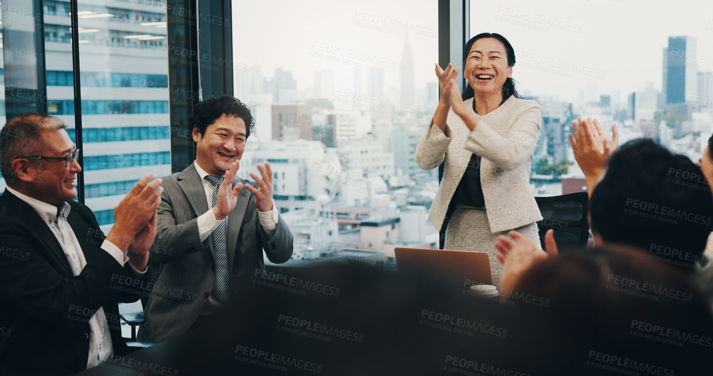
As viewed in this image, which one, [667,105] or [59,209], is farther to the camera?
[667,105]

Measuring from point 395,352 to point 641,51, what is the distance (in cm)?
240

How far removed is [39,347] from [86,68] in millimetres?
2214

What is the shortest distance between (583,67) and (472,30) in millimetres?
650

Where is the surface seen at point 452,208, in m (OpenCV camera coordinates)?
(0.38, 0.08, 2.02)

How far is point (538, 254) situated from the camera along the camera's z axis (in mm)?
674

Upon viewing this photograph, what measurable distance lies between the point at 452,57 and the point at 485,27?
0.23 meters

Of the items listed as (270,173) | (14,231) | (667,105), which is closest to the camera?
(14,231)

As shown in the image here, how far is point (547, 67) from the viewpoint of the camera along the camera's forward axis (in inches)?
100

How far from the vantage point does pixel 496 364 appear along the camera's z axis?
0.54 meters

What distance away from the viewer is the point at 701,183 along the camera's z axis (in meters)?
0.89

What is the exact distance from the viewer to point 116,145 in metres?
3.28

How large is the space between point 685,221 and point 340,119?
2387mm

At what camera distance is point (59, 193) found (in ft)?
5.39

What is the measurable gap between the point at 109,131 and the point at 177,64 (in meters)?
0.63

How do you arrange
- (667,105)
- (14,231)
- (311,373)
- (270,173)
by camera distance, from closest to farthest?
(311,373) < (14,231) < (270,173) < (667,105)

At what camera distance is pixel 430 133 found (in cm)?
204

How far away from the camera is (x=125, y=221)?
5.02 feet

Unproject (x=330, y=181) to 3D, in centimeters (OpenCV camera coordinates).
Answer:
(-16, -4, 318)

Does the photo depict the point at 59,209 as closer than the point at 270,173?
Yes

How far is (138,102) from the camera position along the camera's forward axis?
336 centimetres

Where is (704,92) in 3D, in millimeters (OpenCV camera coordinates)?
(1601, -438, 2349)

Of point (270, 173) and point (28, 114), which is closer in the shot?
point (28, 114)
